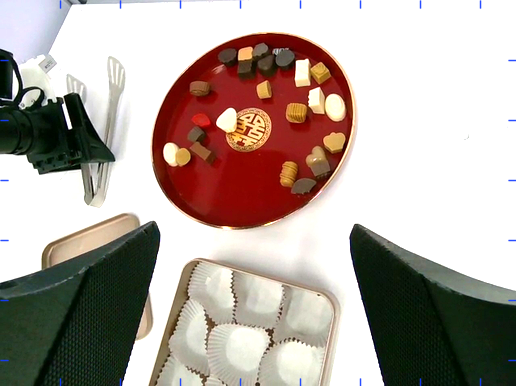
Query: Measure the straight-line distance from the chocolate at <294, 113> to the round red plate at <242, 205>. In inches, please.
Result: Estimated: 5.6 inches.
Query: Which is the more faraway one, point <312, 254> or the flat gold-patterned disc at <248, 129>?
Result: Looks like the flat gold-patterned disc at <248, 129>.
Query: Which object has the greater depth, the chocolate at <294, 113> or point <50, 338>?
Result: The chocolate at <294, 113> is deeper.
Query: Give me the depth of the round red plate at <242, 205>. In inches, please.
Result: Close to 16.7 inches.
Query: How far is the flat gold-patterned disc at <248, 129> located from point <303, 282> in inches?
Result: That's roughly 8.9 inches.
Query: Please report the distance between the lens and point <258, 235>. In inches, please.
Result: Roughly 16.2 inches from the viewpoint.
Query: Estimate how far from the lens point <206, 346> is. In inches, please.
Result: 14.2 inches.
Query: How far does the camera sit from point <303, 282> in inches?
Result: About 14.8 inches from the camera.
